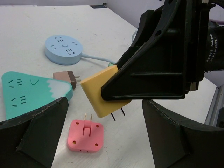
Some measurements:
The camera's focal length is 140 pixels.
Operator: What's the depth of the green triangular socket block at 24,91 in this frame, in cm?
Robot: 24.8 centimeters.
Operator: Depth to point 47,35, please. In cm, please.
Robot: 43.1 centimeters.
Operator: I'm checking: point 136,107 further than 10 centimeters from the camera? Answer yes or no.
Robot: Yes.
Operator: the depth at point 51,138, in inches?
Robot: 4.4 inches.
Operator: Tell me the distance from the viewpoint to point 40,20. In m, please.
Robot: 0.468 meters.
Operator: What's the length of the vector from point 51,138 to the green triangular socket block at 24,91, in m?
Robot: 0.177 meters.
